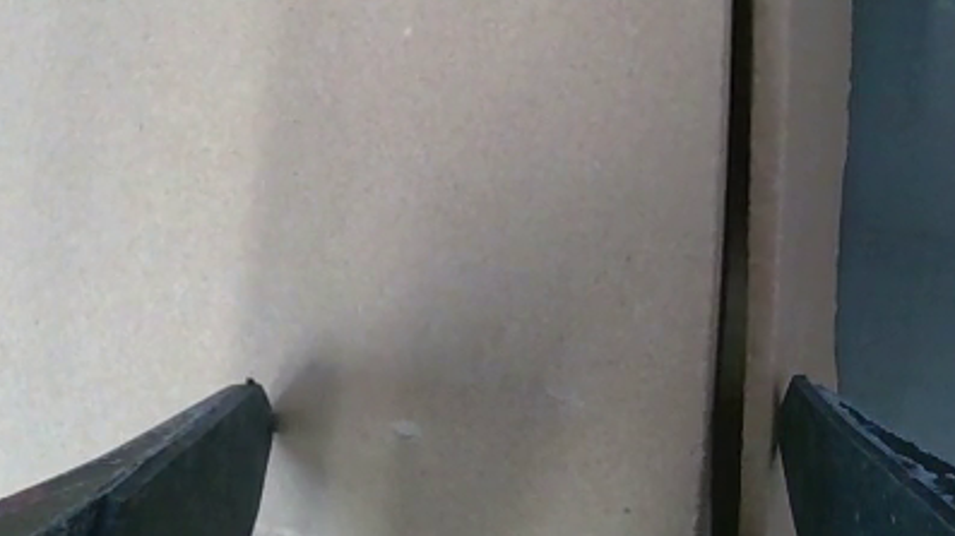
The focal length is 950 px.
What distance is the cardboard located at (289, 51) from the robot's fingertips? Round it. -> 7 cm
